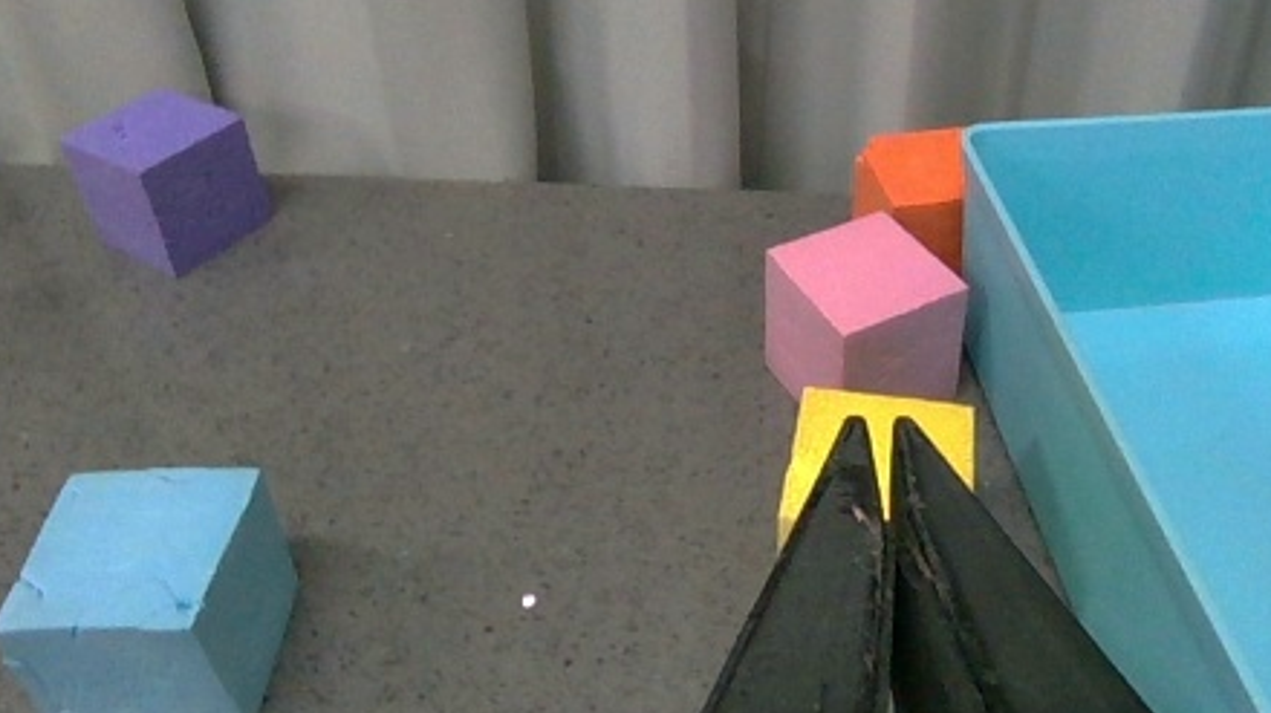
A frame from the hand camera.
narrower than 6.1 inches, the purple cube at pixel (166, 174)?
Answer:
Yes.
Checking: how far is the purple cube at pixel (166, 174) from my camera right now? In inches, please. Tell me briefly.
Answer:
Looks like 21.2 inches.
